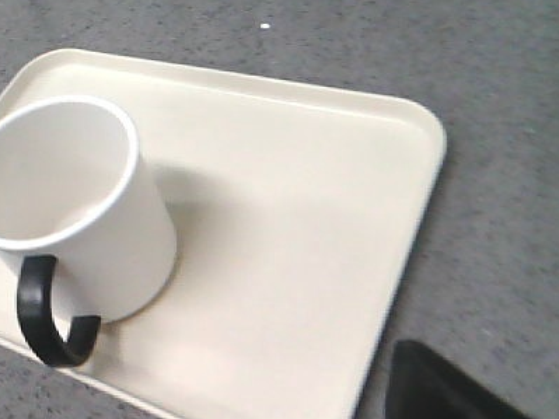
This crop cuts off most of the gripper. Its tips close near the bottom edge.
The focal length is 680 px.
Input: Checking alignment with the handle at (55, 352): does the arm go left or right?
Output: Left, that's it.
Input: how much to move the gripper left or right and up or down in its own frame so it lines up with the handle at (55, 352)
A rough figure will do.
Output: The gripper should go 6 centimeters to the left and 10 centimeters down.
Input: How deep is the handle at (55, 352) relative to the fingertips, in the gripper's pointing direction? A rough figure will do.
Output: Looks like 17 centimeters.
